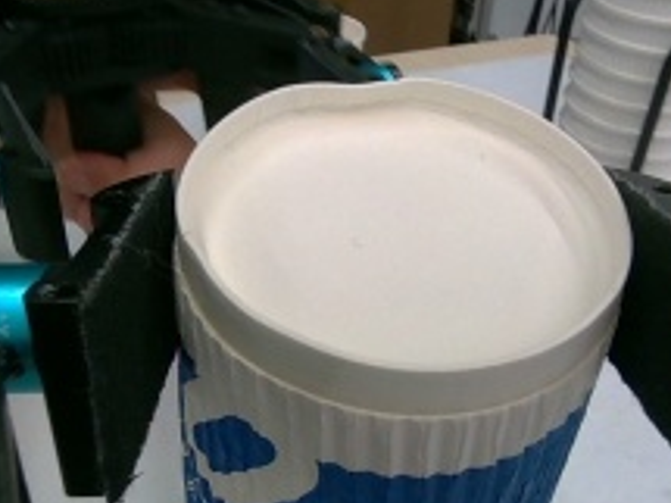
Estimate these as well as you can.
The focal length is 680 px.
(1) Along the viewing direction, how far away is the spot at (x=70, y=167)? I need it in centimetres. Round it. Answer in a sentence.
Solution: The camera is 23 cm from the spot at (x=70, y=167).
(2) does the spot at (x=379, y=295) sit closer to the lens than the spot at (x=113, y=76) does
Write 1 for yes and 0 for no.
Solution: 1
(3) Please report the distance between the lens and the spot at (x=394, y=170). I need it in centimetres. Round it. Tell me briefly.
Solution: Looks like 10 cm.
